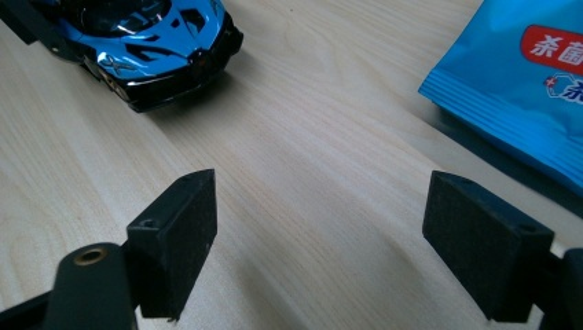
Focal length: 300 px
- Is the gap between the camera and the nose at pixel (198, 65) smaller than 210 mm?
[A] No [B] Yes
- B
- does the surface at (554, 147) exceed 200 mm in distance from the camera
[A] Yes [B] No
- B
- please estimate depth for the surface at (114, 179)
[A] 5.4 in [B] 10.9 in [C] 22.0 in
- A
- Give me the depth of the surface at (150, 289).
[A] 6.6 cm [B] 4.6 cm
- A
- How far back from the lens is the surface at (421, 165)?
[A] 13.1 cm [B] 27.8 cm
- A
